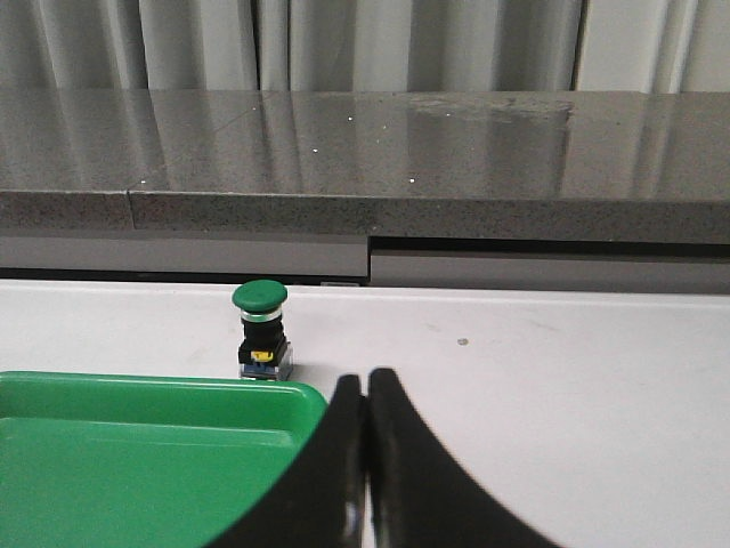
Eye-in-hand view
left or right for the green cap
Left.

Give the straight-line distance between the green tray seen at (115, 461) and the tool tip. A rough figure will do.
About 0.30 m.

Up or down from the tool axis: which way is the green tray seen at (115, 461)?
Down.

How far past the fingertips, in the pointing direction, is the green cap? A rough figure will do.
About 0.26 m.

